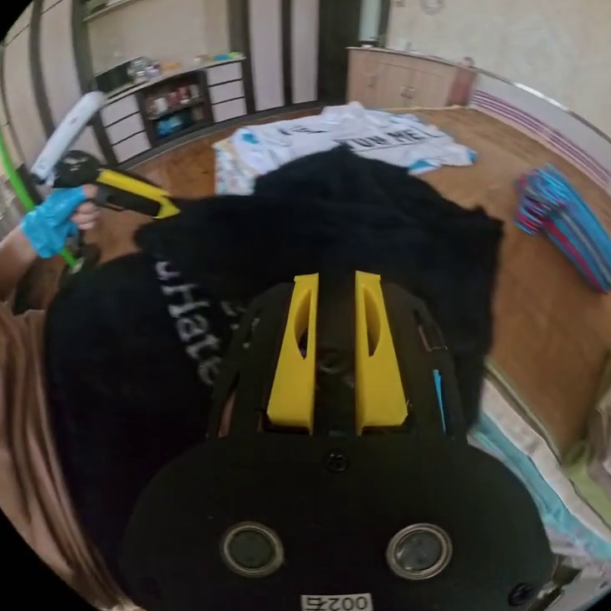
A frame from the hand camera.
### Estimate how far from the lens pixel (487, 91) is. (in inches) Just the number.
44.0

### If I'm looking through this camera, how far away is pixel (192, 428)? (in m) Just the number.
0.218

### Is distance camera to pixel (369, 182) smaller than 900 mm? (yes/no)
yes

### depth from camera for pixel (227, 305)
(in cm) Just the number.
32.7

